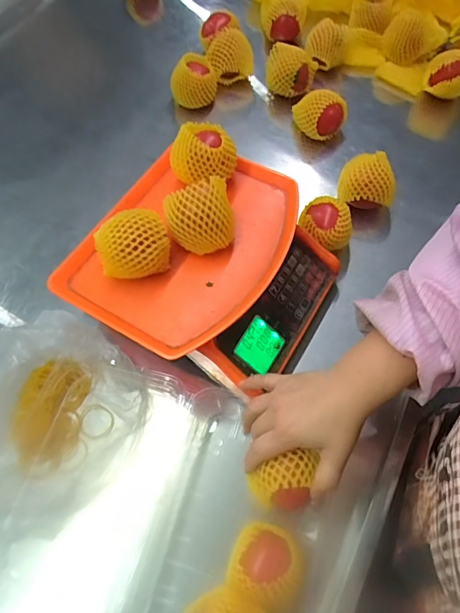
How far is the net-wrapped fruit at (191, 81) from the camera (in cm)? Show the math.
Opposite edges: (193, 52), (193, 110)
Actual size ~ 10.5 cm
Size in the image = 110 - 52 = 58 px
Focal length ~ 420 px
Distance = focal length * actual size / size in the image = 420 * 10.5 / 58 = 76.0 cm
